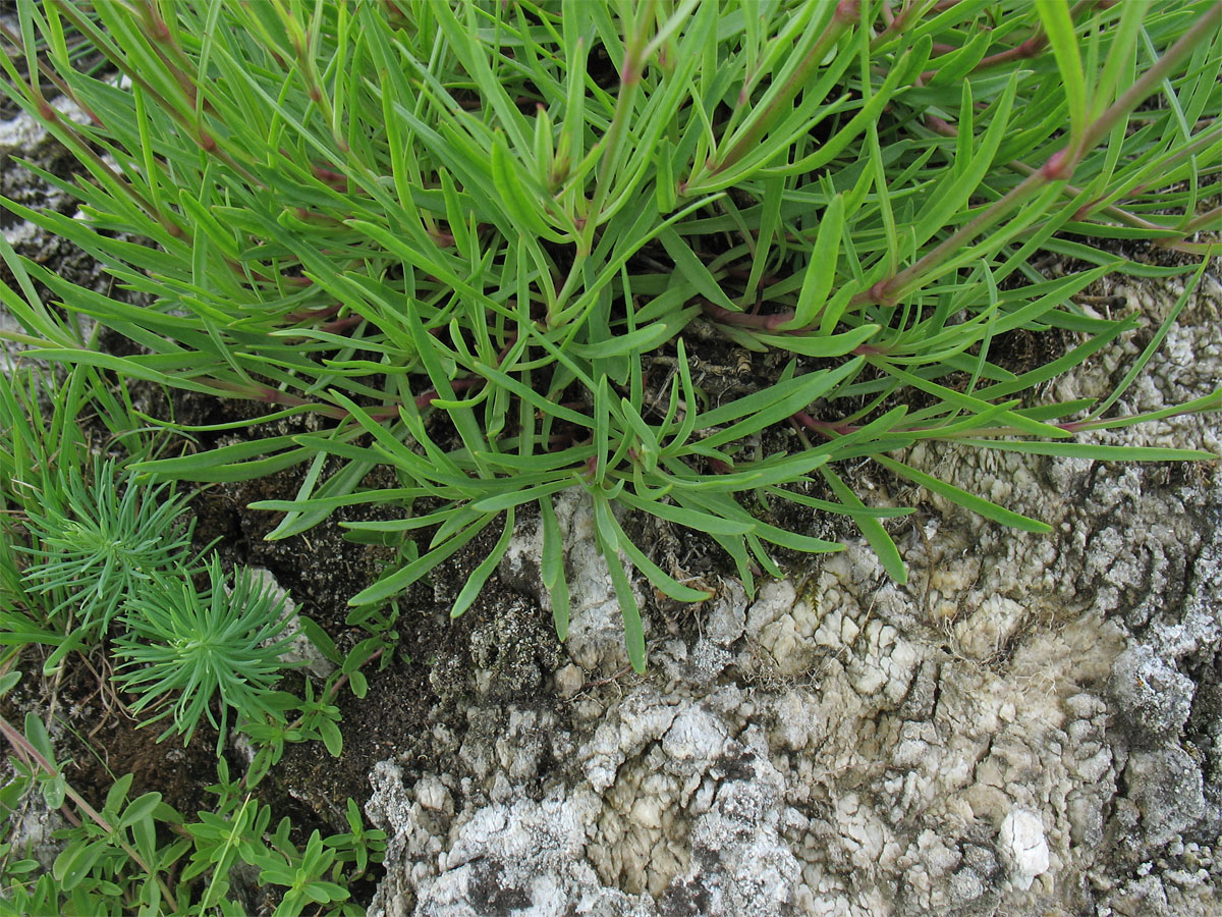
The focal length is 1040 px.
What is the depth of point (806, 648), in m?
0.260
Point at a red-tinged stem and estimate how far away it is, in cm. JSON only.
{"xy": [1004, 55], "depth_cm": 23.1}
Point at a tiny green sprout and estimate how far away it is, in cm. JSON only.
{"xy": [203, 648], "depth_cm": 23.3}
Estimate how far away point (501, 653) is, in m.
0.267
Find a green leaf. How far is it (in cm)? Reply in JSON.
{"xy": [964, 497], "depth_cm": 22.9}
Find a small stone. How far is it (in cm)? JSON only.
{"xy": [1022, 848], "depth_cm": 23.5}
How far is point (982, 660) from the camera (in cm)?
25.6
